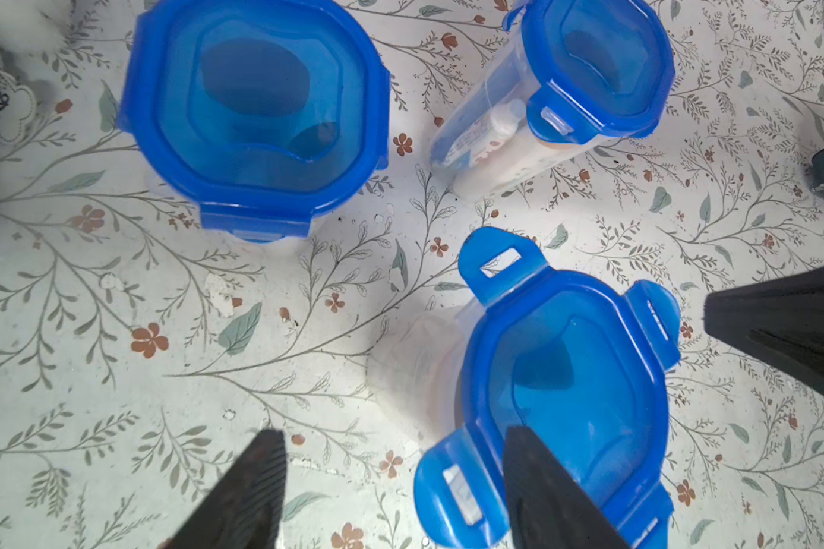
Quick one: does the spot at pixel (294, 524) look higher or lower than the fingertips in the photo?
lower

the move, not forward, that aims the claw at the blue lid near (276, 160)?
4 cm left and 5 cm up

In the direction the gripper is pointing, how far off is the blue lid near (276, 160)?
6 cm

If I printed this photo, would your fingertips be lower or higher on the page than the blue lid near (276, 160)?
lower

